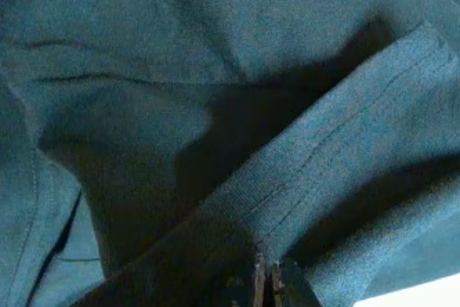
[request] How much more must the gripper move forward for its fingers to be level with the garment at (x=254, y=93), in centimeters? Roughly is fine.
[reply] 12 cm along the approach axis.
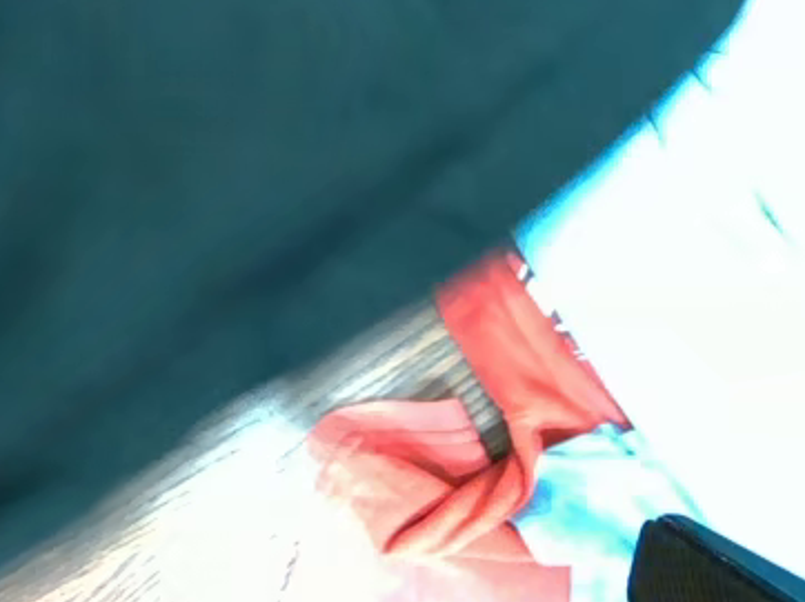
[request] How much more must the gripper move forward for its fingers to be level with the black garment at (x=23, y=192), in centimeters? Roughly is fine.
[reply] 21 cm along the approach axis.
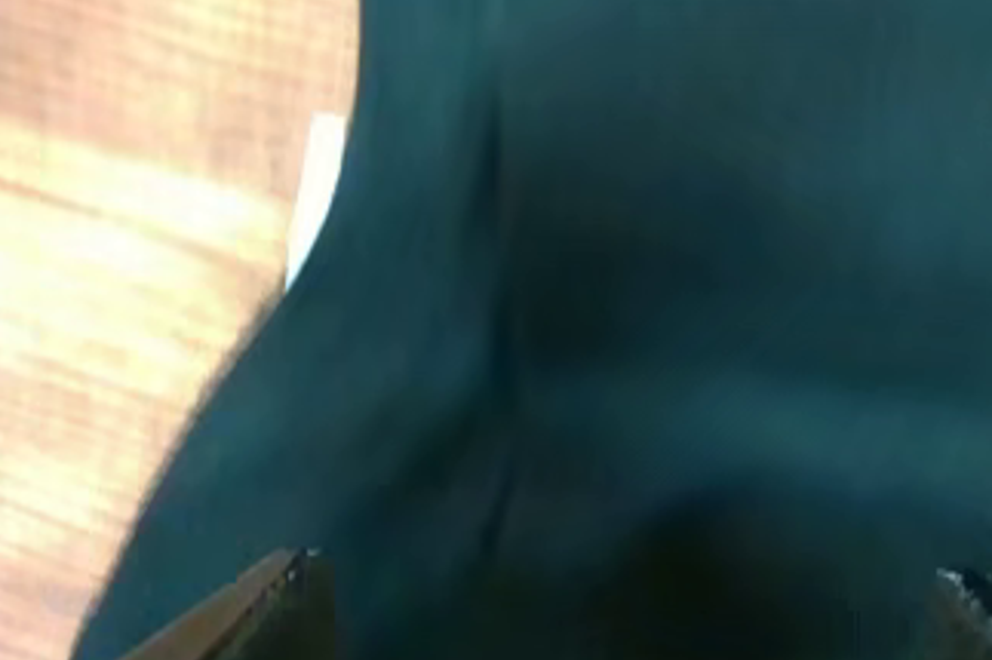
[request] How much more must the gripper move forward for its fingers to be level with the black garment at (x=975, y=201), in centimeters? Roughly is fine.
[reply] 8 cm along the approach axis.
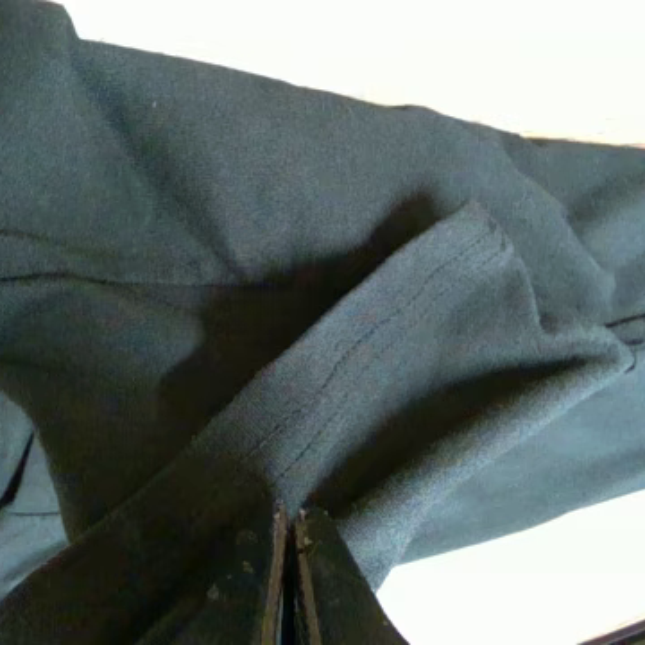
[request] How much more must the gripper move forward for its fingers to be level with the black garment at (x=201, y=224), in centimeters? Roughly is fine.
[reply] 12 cm along the approach axis.
